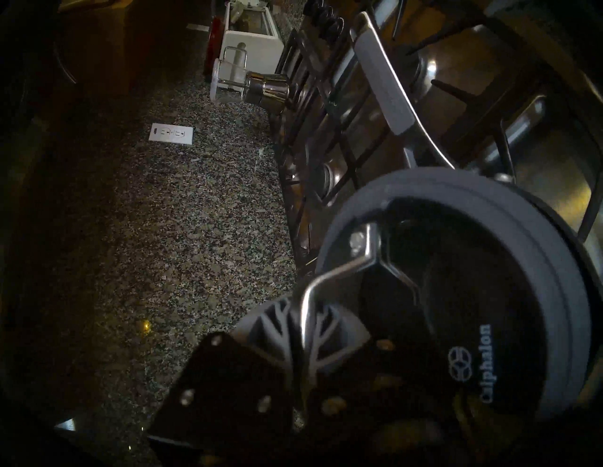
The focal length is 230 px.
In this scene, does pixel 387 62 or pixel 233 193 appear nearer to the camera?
pixel 387 62

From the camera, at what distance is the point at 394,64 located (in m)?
0.13

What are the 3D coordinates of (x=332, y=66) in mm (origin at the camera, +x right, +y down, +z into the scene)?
(56, -302, 379)

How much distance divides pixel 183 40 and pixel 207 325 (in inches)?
44.92

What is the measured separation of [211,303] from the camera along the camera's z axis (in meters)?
0.44

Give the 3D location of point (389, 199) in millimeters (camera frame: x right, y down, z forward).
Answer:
(38, -15, 96)

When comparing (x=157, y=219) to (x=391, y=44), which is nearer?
(x=391, y=44)

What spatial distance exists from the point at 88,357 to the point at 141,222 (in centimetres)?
28.1

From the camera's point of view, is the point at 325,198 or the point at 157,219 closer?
the point at 325,198

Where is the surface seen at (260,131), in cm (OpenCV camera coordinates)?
(-13.2, -33.6, 72.6)

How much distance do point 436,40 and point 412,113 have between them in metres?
0.16

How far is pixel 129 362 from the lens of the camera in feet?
1.11

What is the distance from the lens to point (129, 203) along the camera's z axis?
1.511ft

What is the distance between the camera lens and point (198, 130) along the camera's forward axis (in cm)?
62.6

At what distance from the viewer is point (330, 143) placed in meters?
0.38

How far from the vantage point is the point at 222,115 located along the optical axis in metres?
0.69

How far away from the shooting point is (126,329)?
0.36 m

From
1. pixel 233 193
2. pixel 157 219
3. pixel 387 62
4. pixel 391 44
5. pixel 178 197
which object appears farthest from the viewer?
pixel 233 193

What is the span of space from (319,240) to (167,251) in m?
0.31

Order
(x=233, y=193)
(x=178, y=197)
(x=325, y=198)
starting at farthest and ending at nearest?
(x=233, y=193), (x=178, y=197), (x=325, y=198)

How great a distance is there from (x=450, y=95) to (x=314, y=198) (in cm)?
27.2

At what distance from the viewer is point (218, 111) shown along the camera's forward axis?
696 millimetres

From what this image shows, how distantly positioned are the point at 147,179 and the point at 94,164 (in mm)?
137
